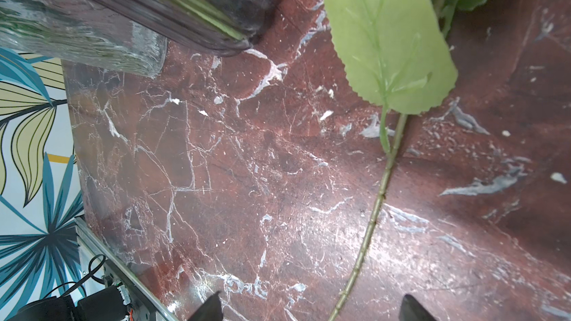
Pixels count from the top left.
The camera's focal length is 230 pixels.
If this photo were cropped to just its left half, would most of the leaf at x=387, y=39 survive the crop?
A) no B) yes
Answer: A
Swinging the camera to the left, is the leaf lost from view earlier or later than the middle of the current shot?
A) earlier B) later
Answer: A
